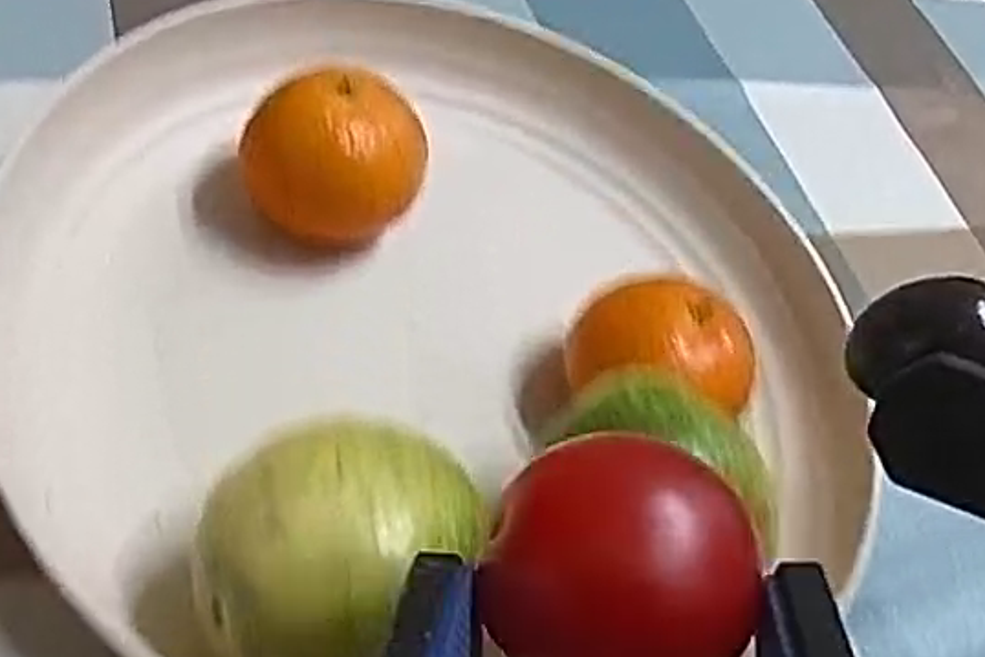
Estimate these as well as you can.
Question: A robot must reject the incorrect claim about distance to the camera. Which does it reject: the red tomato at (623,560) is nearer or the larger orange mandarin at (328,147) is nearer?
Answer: the larger orange mandarin is nearer

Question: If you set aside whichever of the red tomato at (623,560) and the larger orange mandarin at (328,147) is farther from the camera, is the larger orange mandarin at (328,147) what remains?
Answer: no

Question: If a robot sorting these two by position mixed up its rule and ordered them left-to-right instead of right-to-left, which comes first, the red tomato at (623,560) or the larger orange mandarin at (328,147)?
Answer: the larger orange mandarin

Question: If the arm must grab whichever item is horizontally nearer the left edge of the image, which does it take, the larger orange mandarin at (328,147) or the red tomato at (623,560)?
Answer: the larger orange mandarin

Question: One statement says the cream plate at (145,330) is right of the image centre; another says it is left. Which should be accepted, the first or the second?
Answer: the second

